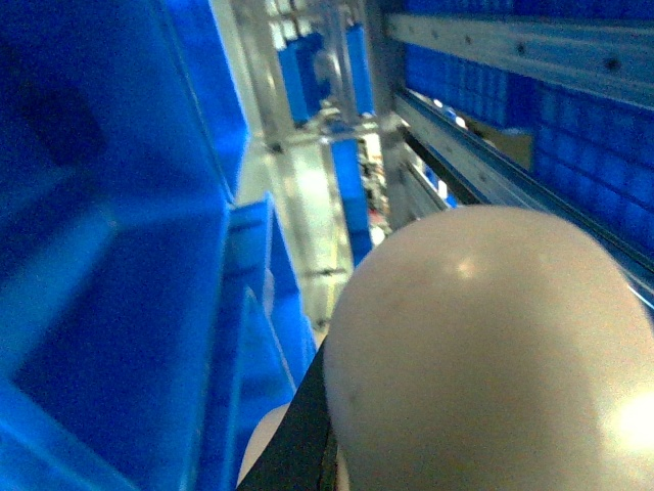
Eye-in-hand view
Range to the spot at (618, 169) (mm)? Leave out the unit.
361
What is the depth value of the spot at (487, 246) (mm)? Leave out the unit.
66
What distance is the spot at (361, 337) from the camera at (mm)? Leave out the unit.
71
